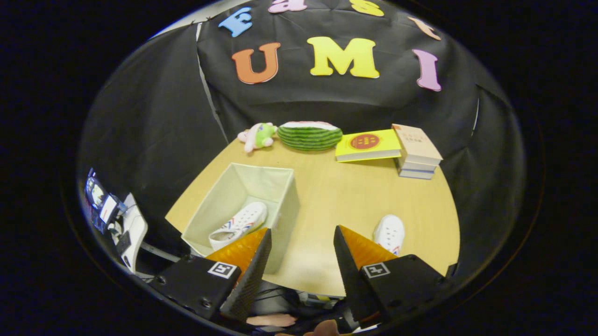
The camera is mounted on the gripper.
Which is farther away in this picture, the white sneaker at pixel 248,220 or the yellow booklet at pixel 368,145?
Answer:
the yellow booklet
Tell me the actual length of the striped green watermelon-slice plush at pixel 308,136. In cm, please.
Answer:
~28.5 centimetres
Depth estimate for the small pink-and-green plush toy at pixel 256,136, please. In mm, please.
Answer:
~679 millimetres
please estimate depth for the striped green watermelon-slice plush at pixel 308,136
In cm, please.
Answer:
~60.7 centimetres
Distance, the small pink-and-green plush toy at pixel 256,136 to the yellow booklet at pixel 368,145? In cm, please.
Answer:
~50.0 centimetres
